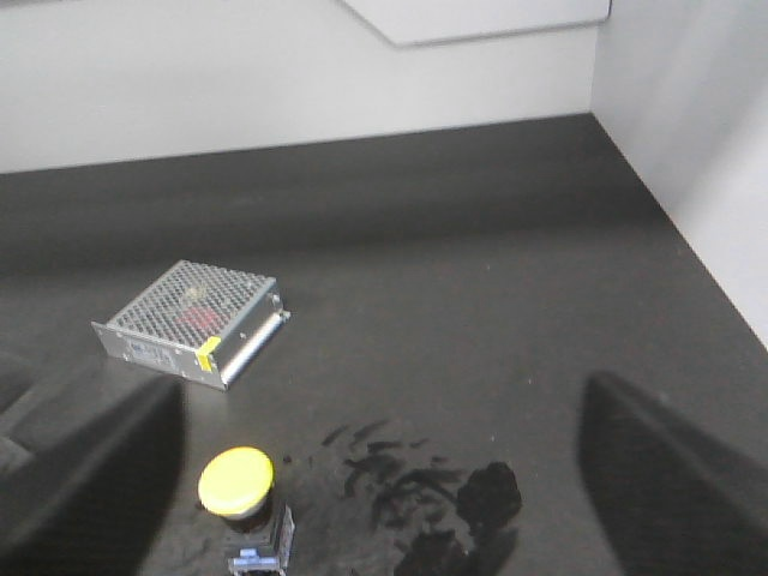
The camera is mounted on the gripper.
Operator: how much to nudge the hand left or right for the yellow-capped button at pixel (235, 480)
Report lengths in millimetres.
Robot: 75mm left
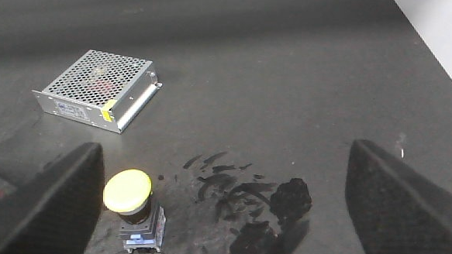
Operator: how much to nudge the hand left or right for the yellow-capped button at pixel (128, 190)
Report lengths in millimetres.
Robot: 78mm left
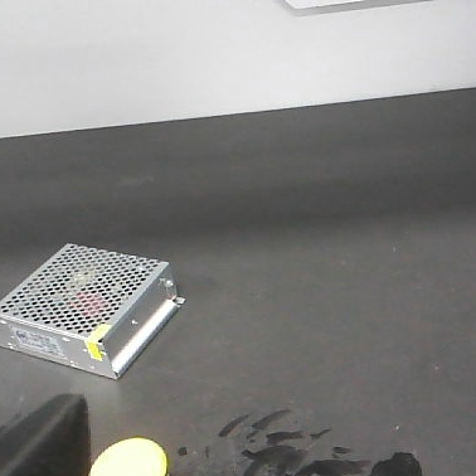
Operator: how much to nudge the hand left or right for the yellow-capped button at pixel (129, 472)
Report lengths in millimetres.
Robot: 77mm left
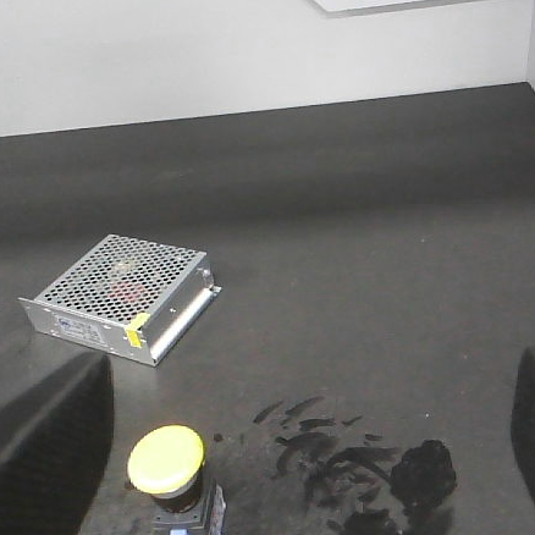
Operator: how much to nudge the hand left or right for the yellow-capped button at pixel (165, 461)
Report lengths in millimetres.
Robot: 75mm left
